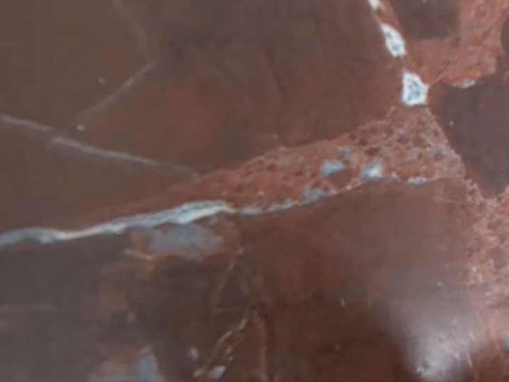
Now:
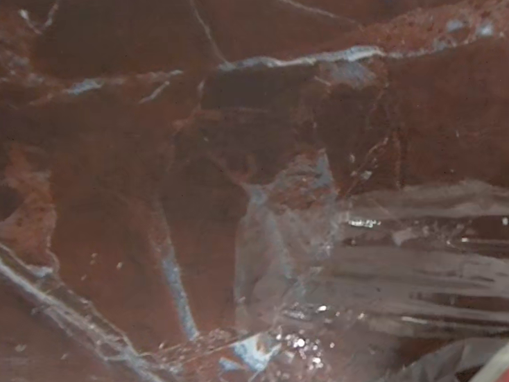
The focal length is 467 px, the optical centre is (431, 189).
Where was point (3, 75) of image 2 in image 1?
out of view
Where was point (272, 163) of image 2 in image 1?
[62, 379]
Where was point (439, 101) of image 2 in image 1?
[316, 265]
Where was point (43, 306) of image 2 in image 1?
out of view
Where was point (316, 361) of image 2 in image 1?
out of view
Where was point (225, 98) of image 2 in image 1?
out of view
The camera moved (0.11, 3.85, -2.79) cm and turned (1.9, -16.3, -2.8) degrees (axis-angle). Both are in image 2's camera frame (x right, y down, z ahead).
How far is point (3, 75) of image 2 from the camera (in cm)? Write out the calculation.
Same point in image 1: out of view, so can't triangulate
Depth ≈ 12.1 cm
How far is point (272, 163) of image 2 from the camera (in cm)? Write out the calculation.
Same point in image 1: (62, 379)
Lens distortion: small, but non-square pixels can throw off triangulation
Depth ≈ 12.4 cm
